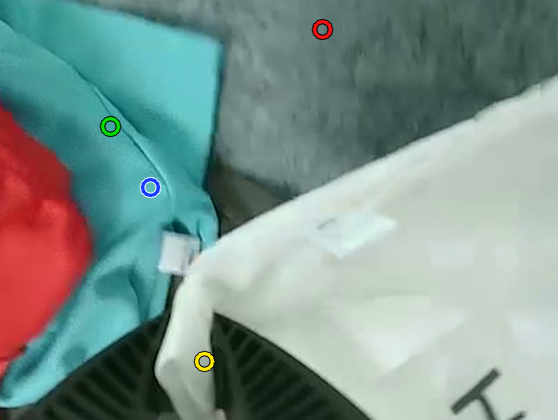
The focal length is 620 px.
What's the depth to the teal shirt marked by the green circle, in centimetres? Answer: 20.8 centimeters.
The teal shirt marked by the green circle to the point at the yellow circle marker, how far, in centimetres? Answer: 11.3 centimeters.
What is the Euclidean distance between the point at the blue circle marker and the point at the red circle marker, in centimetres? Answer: 8.6 centimeters.
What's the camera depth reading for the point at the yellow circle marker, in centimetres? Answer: 12.1 centimeters.
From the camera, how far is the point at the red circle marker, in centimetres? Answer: 23.0 centimeters.
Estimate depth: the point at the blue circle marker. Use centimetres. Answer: 20.6 centimeters.
